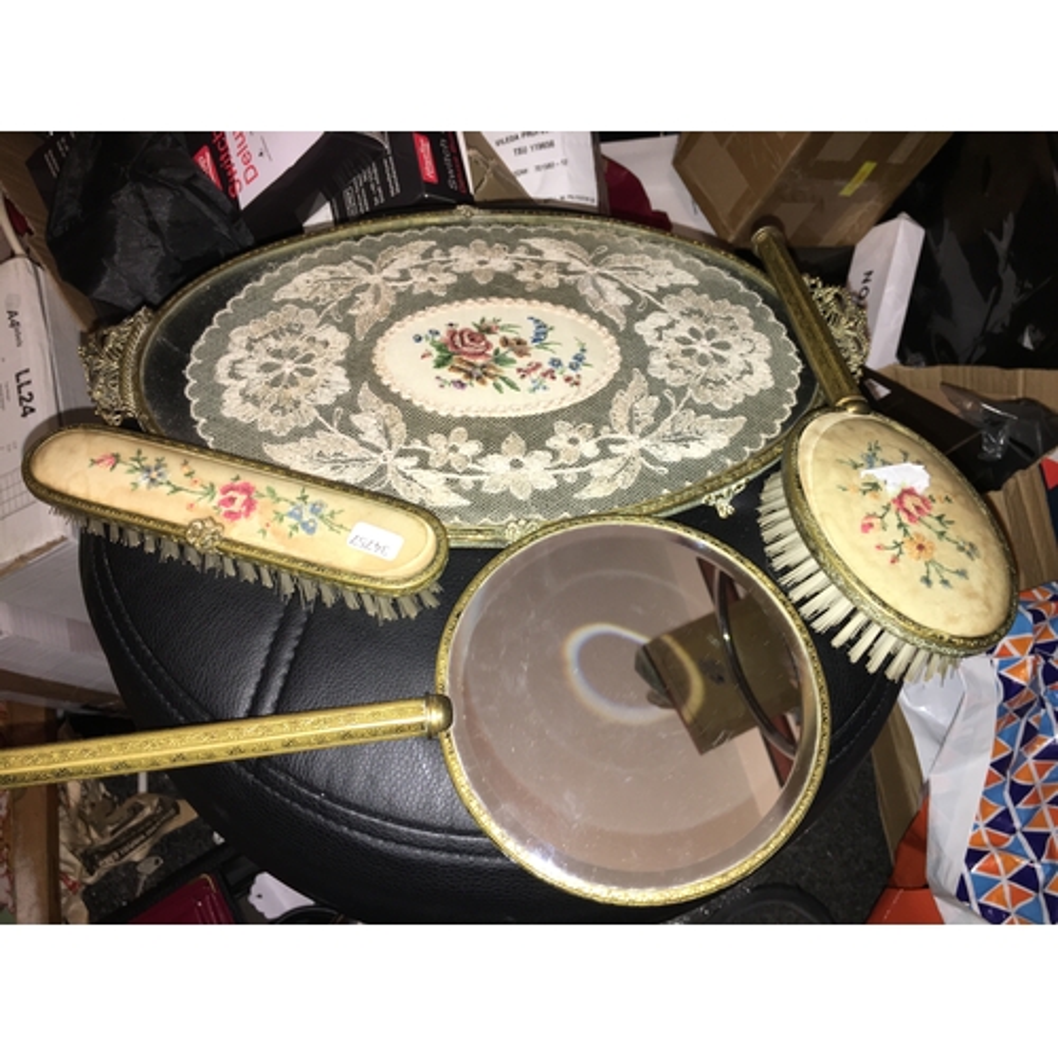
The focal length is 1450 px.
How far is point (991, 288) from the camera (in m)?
0.839
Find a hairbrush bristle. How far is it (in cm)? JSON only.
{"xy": [261, 572], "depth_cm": 54.0}
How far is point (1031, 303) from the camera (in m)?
0.808
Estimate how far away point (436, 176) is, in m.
0.771
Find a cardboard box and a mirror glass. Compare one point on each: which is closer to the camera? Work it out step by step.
Cardboard box: pixel (800, 180), depth ≈ 88.4 cm
Mirror glass: pixel (633, 709), depth ≈ 54.5 cm
Depths: 54.5 < 88.4
Answer: mirror glass
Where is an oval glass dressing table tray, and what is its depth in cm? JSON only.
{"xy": [477, 369], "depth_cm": 57.8}
